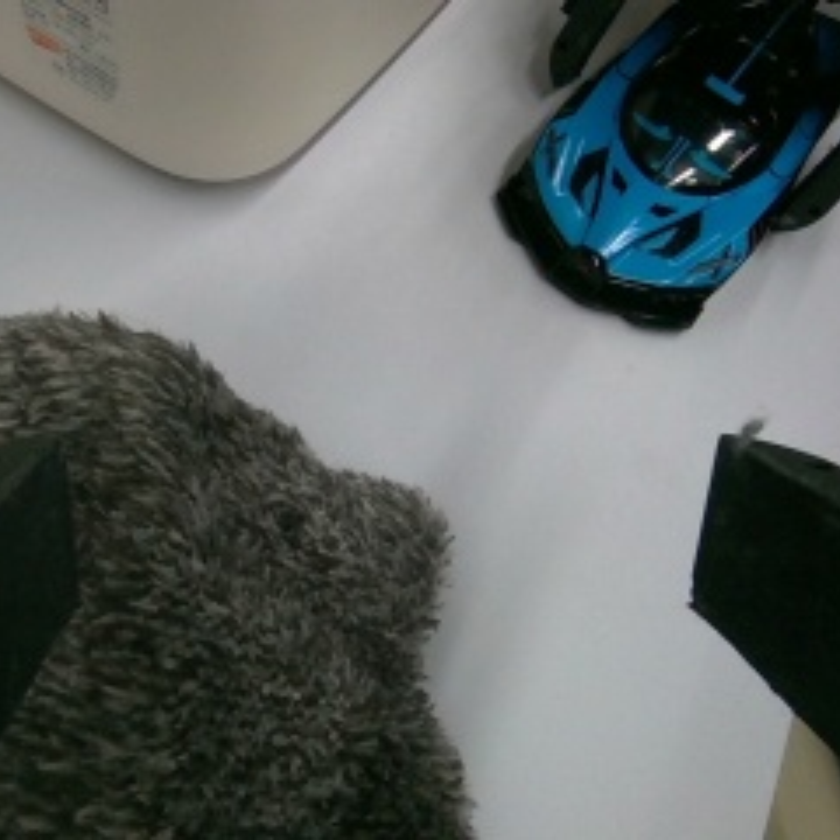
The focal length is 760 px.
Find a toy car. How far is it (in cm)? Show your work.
Pixel: (645, 190)
Endpoints: (607, 63), (784, 188)
Span in the image = √((784 − 607)² + (188 − 63)²) = 217 px
Actual span ≈ 6.3 cm
Depth = focal length × actual span / span in the image = 760 × 6.3 / 217 = 22.1 cm
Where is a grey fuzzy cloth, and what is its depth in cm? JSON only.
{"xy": [229, 719], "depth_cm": 10.7}
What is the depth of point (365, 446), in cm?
18.9
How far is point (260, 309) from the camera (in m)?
0.201
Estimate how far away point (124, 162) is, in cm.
21.5
